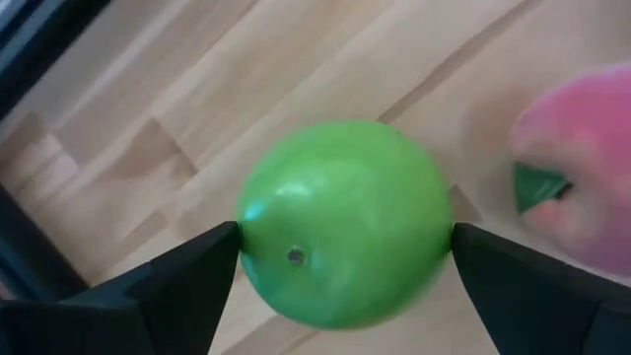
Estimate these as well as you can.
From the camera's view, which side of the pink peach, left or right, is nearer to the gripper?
left

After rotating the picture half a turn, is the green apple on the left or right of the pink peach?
right

